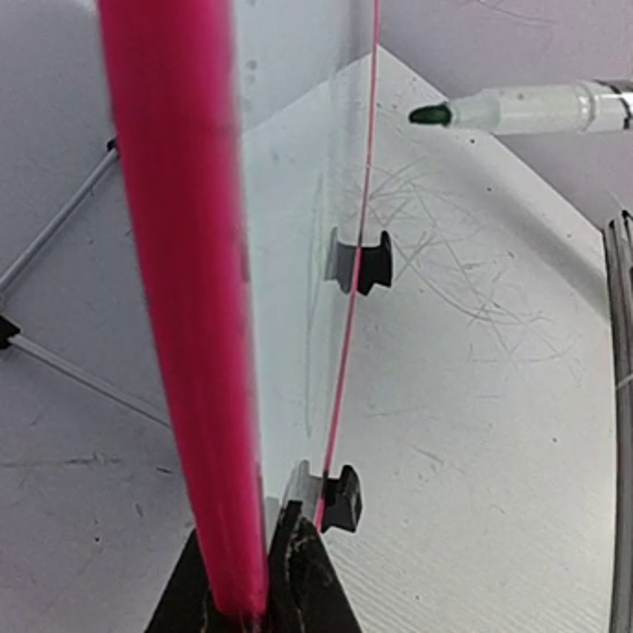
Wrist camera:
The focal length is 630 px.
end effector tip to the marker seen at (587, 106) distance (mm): 98
